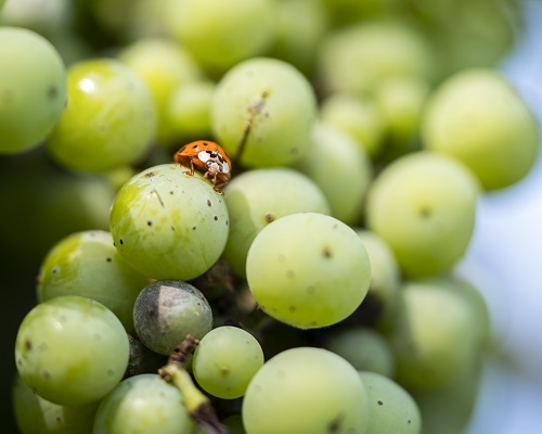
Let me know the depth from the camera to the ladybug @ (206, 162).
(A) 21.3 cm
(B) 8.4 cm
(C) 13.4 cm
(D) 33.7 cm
(C) 13.4 cm
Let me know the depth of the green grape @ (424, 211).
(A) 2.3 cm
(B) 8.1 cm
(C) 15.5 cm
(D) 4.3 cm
(C) 15.5 cm
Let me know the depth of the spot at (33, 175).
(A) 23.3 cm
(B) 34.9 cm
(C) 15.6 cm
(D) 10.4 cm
(C) 15.6 cm
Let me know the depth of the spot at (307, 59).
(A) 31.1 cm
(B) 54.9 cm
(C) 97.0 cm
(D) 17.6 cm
(D) 17.6 cm
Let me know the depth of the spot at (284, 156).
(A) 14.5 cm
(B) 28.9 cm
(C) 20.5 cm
(A) 14.5 cm
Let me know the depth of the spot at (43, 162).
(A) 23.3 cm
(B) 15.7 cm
(B) 15.7 cm
